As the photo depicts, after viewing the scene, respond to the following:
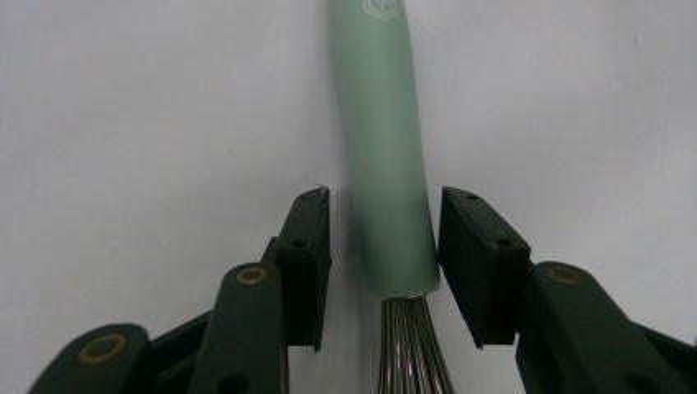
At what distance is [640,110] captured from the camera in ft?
0.452

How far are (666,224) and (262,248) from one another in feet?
0.497

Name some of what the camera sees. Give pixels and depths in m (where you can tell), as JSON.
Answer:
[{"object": "handle", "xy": [382, 148], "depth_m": 0.093}, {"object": "wires", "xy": [410, 348]}]

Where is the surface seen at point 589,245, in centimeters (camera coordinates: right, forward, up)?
(8.9, 13.1, -1.8)

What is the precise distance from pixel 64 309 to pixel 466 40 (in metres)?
0.163

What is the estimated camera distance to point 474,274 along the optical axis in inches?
3.07

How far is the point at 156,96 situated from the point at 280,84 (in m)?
0.041

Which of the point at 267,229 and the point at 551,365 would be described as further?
the point at 267,229

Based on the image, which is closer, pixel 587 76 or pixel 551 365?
pixel 551 365

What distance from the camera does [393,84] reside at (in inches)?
3.70

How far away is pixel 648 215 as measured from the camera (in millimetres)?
135

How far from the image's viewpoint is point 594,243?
0.131 meters

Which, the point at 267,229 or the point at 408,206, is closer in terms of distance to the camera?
the point at 408,206

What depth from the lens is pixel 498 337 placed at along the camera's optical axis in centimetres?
7.7

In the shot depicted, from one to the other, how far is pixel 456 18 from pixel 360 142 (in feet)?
0.242

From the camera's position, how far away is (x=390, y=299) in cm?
9.2

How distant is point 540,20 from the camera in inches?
5.35

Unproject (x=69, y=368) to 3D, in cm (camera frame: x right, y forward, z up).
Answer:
(-3.9, 4.9, -2.4)
